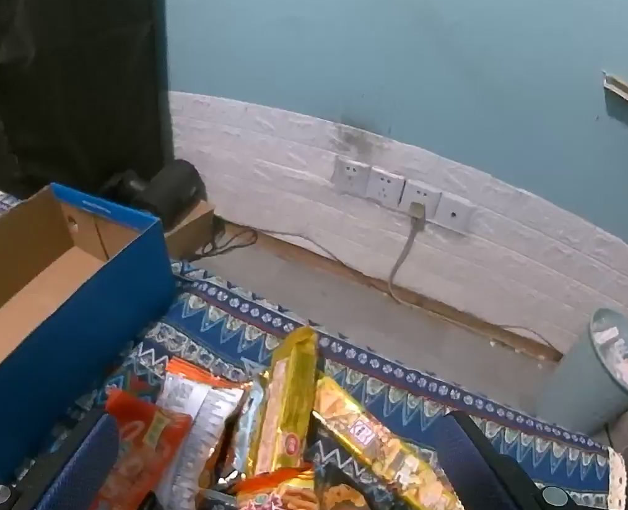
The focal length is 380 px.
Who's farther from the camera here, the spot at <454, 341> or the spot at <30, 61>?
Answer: the spot at <454, 341>
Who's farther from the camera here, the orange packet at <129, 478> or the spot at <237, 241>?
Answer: the spot at <237, 241>
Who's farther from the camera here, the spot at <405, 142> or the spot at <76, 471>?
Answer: the spot at <405, 142>
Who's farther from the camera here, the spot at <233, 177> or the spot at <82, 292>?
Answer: the spot at <233, 177>
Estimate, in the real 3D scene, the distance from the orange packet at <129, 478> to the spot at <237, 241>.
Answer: 93.1 cm
